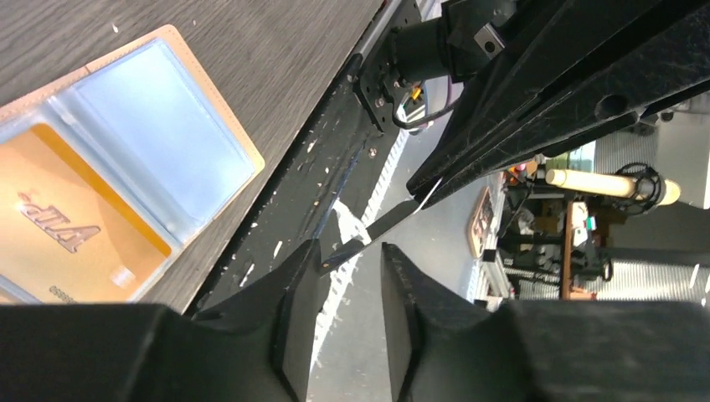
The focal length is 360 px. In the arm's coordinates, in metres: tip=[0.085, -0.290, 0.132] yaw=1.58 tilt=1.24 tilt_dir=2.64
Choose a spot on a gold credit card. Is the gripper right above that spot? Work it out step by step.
Gold credit card: pixel (82, 250)
Going straight down, the gripper lands at: (191, 243)
Error right in the picture ~ -0.056 m
Error up in the picture ~ -0.002 m
Picture right, in the arm's axes = (cos(yaw), sin(yaw)) = (cos(1.58), sin(1.58)) = (-0.009, 1.000)
Picture up, in the arm's axes = (-sin(yaw), cos(yaw)) = (-1.000, -0.009)
Move = error right * picture right + error up * picture up = -0.056 * (-0.009, 1.000) + (-0.002) * (-1.000, -0.009) = (0.003, -0.056) m
Goal = tip + move = (0.085, -0.290) + (0.003, -0.056) = (0.088, -0.346) m
Distance to move = sqrt(0.003**2 + (-0.056)**2) = 0.056 m
Lined up (within 0.02 m)? 0.056 >= 0.02, so no
